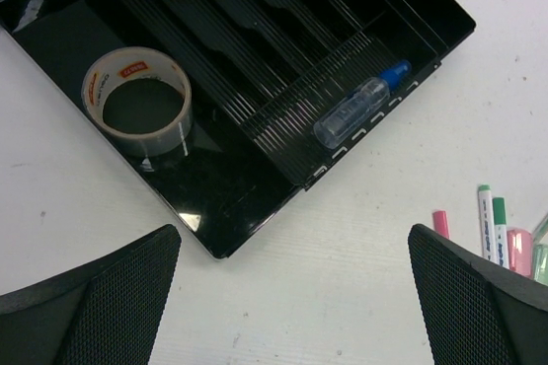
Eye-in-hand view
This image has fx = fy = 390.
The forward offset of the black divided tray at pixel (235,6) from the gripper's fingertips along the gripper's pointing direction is 32.6 centimetres.
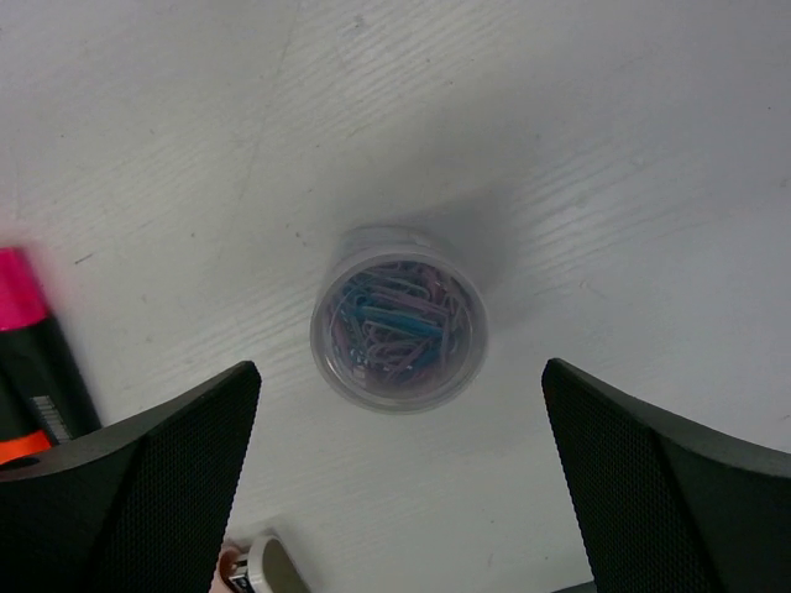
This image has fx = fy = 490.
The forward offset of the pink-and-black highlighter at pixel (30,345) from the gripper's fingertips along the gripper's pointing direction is 3.8 centimetres.
